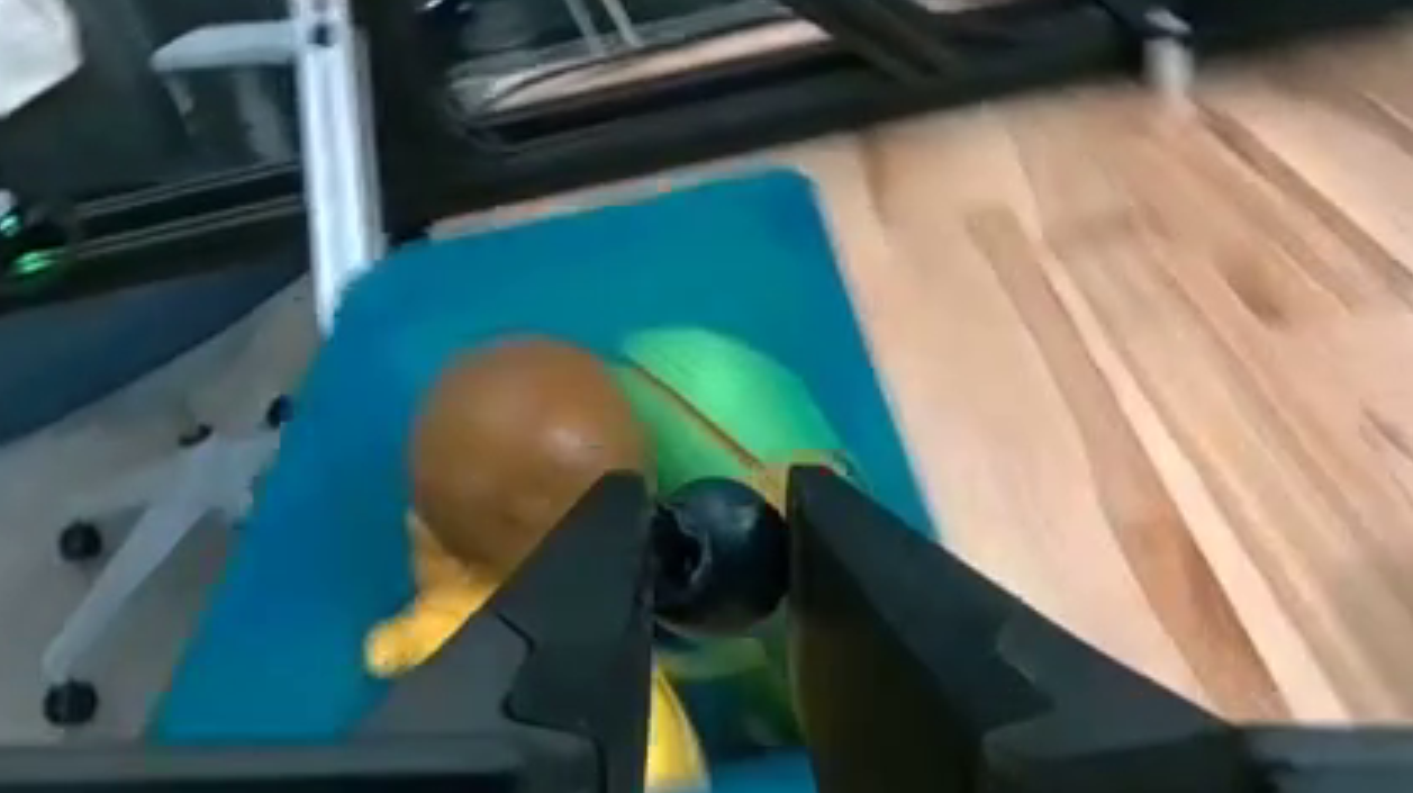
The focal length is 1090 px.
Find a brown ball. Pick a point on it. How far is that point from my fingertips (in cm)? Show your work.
Where the fingertips would meet: at (729, 514), depth ≈ 10.9 cm
Brown ball: at (524, 430), depth ≈ 21.8 cm
Ahead = object depth - fingertip depth = 21.8 - 10.9 = 10.9 cm
Right of the fingertips ≈ -3.0 cm
Down from the fingertips ≈ 0.2 cm
Total distance = √(ahead² + right² + down²) = √(10.9² + (-3.0)² + 0.2²) = 11.3 cm
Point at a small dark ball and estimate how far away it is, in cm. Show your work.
Position in the image: (719, 541)
Edges: (719, 480), (719, 636)
Apparent size = 636 - 480 = 156 px
Real size ≈ 1.5 cm
Depth = focal length × real size / apparent size = 1090 × 1.5 / 156 = 10.5 cm
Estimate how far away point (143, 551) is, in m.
1.617
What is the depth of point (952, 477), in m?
0.273
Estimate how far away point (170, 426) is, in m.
1.872
